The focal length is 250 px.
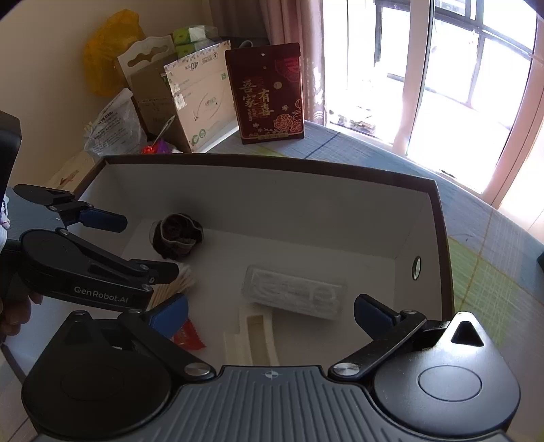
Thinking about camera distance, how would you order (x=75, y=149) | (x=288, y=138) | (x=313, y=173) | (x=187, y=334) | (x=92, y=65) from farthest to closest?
(x=75, y=149) → (x=92, y=65) → (x=288, y=138) → (x=187, y=334) → (x=313, y=173)

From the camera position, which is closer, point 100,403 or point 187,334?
point 100,403

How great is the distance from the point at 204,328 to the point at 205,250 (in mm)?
92

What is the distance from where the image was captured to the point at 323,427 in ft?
0.129

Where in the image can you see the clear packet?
(294,294)

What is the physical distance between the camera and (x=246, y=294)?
20.9cm

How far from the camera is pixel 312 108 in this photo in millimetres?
1300

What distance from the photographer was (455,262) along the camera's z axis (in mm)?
247

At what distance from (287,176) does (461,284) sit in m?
0.234

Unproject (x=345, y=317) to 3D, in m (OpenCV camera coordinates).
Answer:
(0.073, 0.078, 0.228)

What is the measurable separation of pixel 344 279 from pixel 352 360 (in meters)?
0.197

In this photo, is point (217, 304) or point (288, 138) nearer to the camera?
point (217, 304)

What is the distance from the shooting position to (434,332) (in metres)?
0.074

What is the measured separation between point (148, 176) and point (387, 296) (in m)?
0.281

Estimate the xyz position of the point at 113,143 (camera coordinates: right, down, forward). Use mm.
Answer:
(-621, -369, 822)

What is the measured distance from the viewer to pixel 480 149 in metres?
1.026

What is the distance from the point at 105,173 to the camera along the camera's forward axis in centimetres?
25.2

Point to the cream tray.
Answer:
[252, 340]

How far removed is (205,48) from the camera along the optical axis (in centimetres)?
80.2
